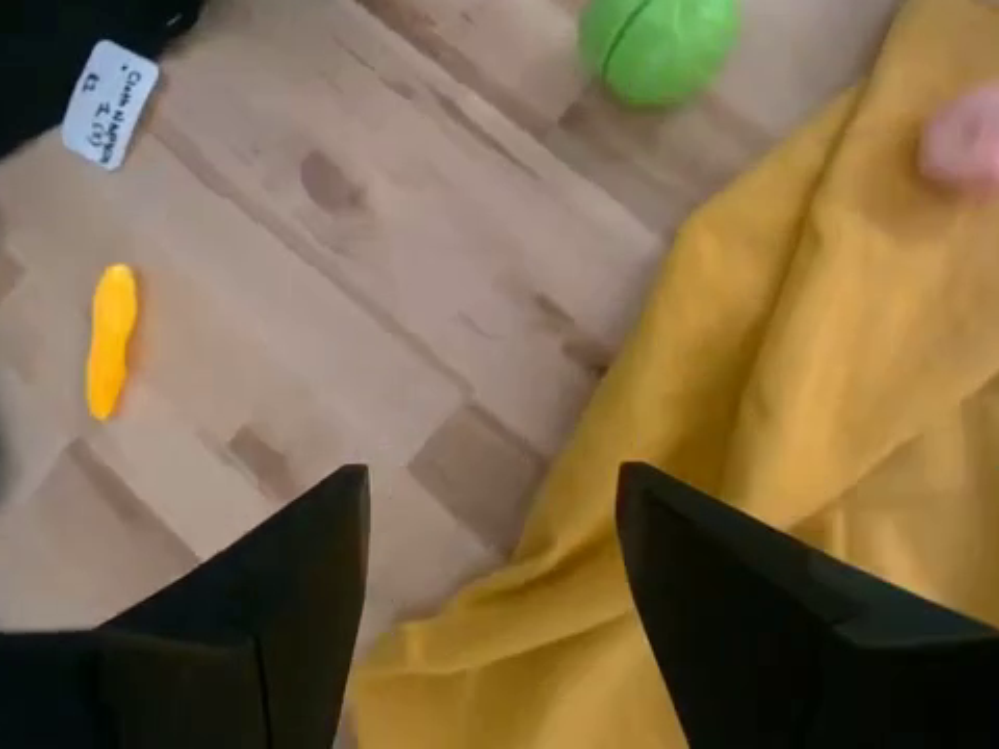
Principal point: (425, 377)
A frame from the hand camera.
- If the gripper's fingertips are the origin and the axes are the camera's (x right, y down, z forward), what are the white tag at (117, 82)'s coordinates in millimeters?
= (-151, -147, 184)
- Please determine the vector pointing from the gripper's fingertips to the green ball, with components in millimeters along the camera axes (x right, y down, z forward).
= (60, -127, 111)
